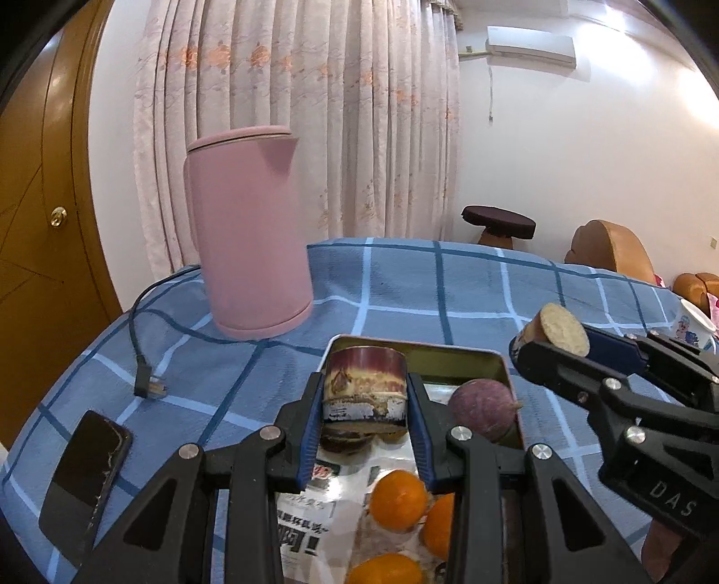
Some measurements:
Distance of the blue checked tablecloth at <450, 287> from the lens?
roughly 37.1 cm
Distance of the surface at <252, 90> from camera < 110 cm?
yes
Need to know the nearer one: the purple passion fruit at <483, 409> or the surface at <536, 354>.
the surface at <536, 354>
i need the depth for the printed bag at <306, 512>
roughly 13.9 cm
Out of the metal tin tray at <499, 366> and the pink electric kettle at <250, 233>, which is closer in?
the metal tin tray
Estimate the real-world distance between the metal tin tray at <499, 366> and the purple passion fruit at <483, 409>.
roughly 7.1 cm
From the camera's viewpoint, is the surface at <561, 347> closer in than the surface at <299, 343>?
yes
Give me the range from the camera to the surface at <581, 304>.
roughly 34.6 cm
